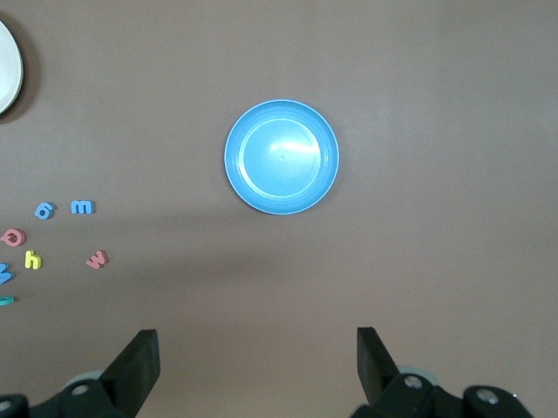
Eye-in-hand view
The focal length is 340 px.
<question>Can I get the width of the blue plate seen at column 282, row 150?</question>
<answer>19.7 centimetres.</answer>
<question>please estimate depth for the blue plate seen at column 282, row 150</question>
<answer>59.9 centimetres.</answer>
